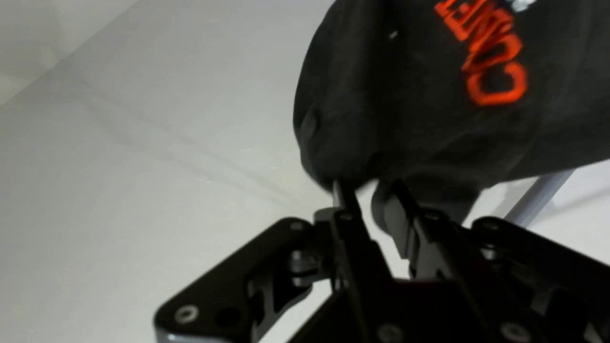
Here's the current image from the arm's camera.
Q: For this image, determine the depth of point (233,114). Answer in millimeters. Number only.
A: 838
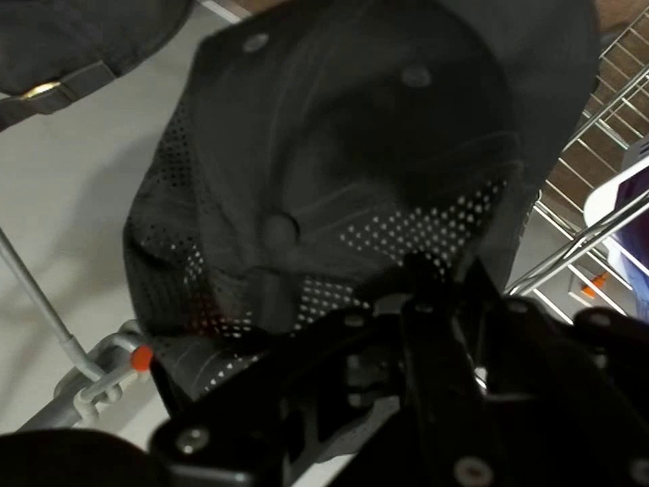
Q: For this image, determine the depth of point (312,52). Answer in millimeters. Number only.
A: 175
